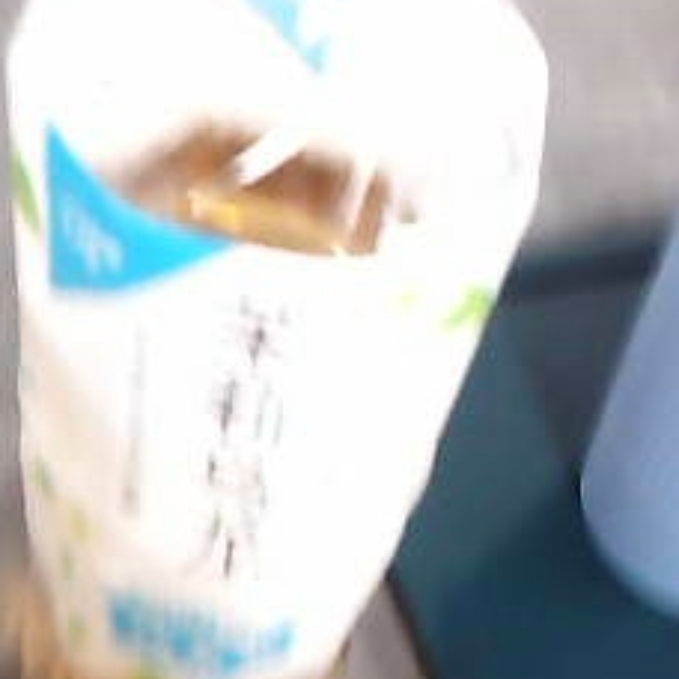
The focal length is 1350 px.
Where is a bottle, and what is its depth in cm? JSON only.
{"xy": [278, 81], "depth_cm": 13.7}
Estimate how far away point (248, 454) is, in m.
0.167
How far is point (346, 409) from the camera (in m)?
0.162
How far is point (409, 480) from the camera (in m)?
0.193
